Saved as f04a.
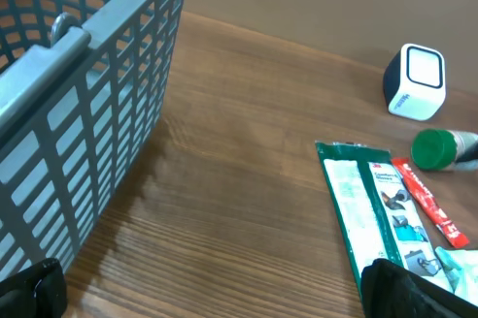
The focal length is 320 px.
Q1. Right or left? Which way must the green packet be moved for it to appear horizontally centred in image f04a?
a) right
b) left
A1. b) left

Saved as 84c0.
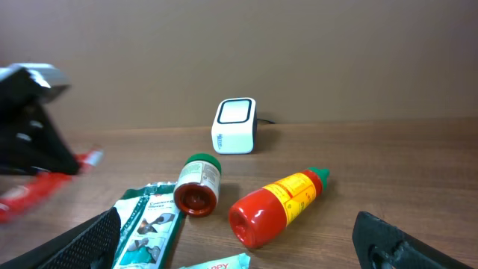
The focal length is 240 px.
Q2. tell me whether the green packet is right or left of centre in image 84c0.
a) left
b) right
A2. a) left

